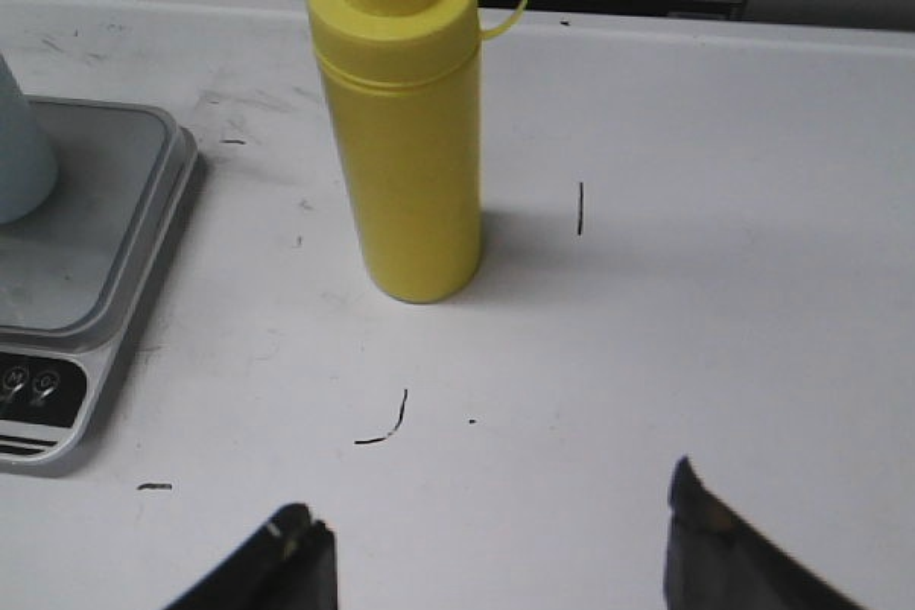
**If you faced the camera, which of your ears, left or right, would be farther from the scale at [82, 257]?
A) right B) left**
B)

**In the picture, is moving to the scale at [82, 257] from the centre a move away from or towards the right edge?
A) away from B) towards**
A)

